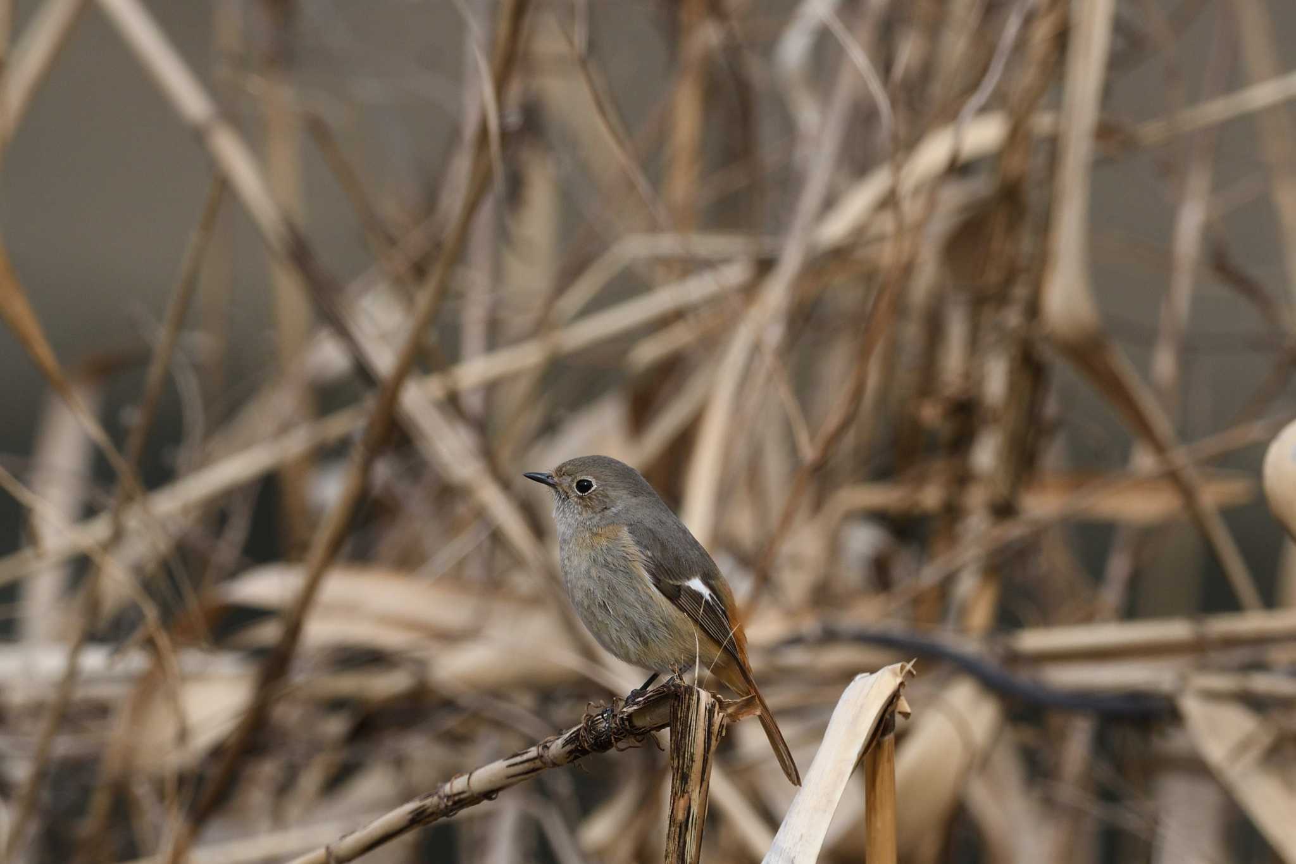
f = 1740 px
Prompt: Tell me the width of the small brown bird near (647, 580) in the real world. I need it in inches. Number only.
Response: 1.9

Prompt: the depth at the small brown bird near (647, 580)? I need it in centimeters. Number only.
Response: 60.6

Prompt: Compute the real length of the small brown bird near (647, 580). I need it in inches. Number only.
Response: 5.4

